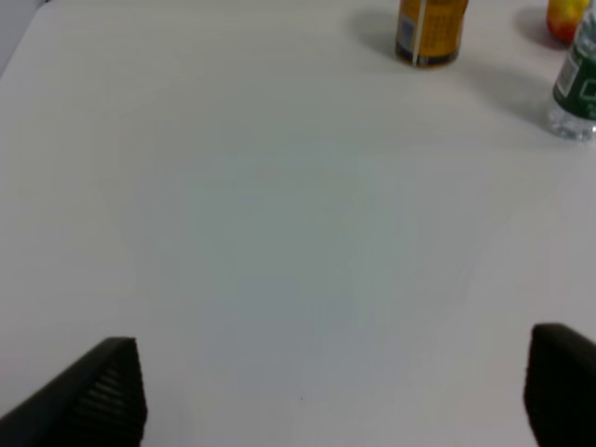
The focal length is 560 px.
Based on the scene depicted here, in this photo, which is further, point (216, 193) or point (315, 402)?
point (216, 193)

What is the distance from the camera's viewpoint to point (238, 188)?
0.407 metres

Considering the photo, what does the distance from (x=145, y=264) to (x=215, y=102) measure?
0.554 feet

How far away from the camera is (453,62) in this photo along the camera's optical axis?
0.501 metres

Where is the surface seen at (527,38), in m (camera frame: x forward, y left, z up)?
(0.523, -0.206, 0.173)

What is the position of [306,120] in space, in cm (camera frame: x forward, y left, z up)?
(45.5, -0.3, 8.6)

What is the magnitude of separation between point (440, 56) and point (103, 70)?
294 mm

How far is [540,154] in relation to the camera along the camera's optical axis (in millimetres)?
424

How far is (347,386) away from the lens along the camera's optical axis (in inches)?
12.14

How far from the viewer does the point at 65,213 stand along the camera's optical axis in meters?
0.395

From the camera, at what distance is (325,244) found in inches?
14.66

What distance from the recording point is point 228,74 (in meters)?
0.495

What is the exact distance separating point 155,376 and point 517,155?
29.7 cm

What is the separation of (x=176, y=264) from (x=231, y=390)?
96 mm

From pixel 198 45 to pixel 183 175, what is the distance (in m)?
0.168

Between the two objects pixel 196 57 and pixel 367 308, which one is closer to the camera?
pixel 367 308

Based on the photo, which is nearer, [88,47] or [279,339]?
[279,339]

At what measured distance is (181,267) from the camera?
14.25 inches

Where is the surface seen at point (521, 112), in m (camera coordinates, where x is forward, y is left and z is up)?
(0.456, -0.175, 0.092)

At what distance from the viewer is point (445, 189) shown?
402mm

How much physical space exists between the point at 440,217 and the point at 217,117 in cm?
19.6
